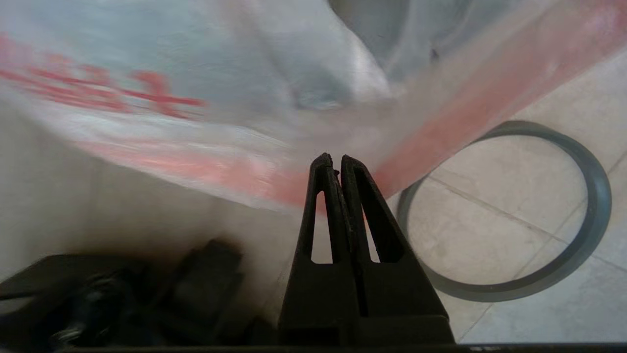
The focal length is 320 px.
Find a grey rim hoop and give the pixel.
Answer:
(510, 216)

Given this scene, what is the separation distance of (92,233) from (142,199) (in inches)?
4.47

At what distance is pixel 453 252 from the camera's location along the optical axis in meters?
0.442

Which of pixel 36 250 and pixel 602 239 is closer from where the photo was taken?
pixel 602 239

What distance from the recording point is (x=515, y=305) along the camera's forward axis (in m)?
0.462

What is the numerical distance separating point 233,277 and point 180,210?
0.417ft

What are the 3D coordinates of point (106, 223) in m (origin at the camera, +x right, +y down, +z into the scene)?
(-0.318, 0.070, 0.482)

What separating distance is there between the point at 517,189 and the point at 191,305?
432mm

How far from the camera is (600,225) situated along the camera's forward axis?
1.295 feet

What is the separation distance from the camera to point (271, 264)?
48.1 centimetres

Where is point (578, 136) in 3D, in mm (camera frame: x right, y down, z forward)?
(312, -49, 366)

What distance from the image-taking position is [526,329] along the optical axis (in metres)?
0.475

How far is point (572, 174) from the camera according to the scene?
1.266 ft

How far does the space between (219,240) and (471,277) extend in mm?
375

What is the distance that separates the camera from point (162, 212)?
0.466m

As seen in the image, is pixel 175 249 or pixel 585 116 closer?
pixel 585 116

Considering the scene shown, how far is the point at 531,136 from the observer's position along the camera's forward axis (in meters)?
0.370
